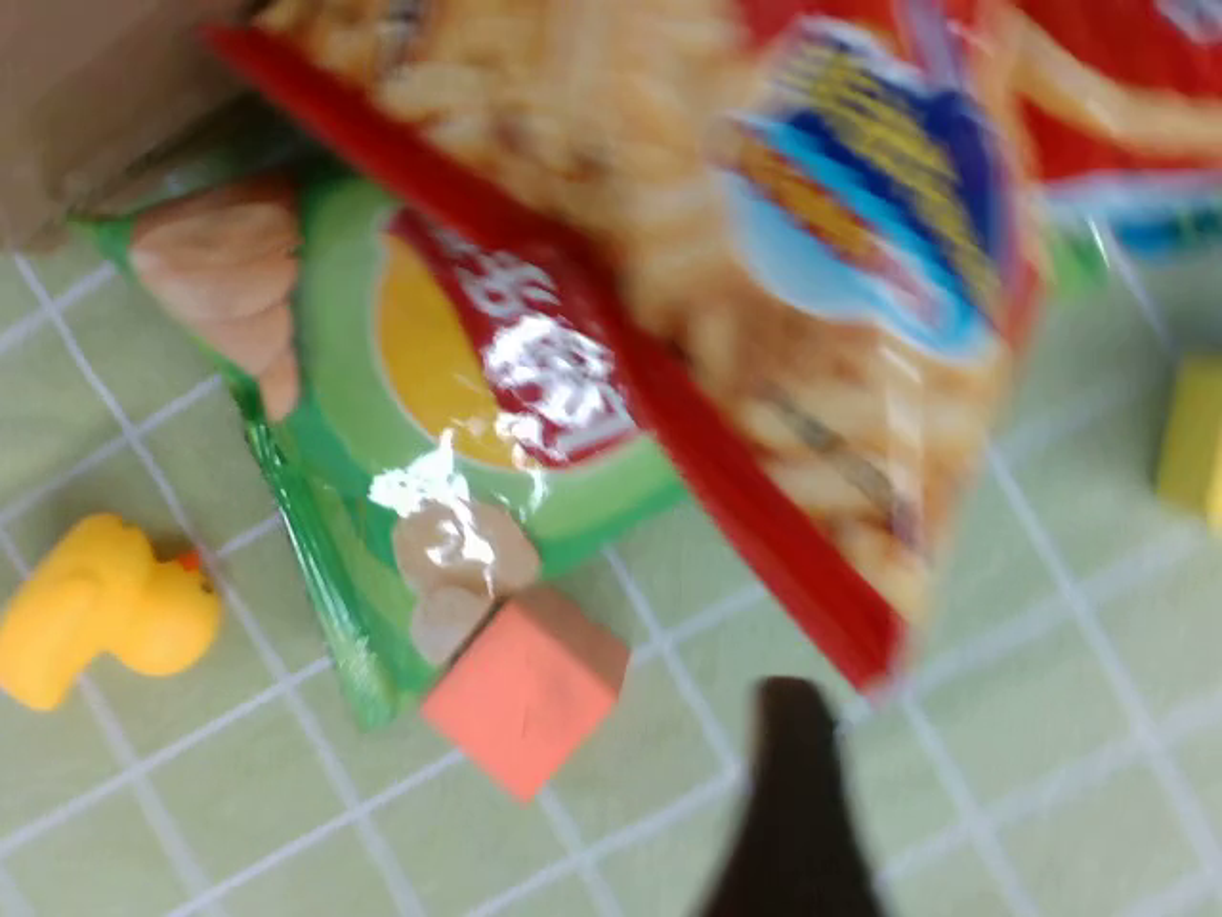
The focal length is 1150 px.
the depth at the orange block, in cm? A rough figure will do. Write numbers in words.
twenty-seven centimetres
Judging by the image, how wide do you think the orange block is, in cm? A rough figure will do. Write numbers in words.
four centimetres
